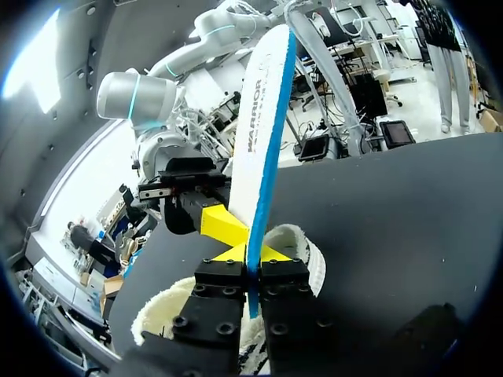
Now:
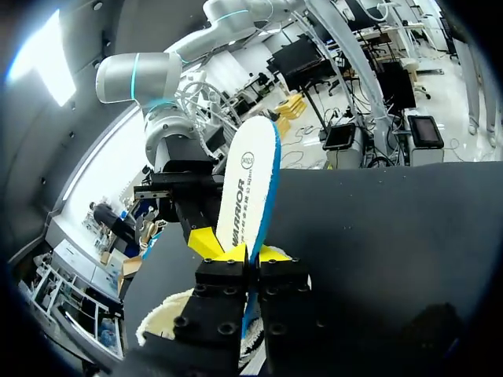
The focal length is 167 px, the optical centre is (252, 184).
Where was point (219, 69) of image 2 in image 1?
[196, 87]
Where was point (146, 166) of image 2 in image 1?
[123, 185]
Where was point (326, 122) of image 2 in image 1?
[300, 136]
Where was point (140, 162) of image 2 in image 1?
[116, 181]
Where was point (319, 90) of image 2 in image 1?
[293, 107]
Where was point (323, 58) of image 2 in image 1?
[299, 74]
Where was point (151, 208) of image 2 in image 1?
[130, 225]
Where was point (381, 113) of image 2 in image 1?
[354, 122]
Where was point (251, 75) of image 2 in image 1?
[226, 93]
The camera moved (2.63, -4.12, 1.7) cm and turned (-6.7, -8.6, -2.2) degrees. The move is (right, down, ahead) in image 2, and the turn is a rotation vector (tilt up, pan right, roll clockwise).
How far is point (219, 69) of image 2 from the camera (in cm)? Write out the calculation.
Same point in image 1: (196, 87)
Lens distortion: too large to triangulate
Depth ≈ 470.3 cm
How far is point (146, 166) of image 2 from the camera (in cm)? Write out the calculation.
Same point in image 1: (123, 185)
Lens distortion: too large to triangulate
Depth ≈ 313.8 cm
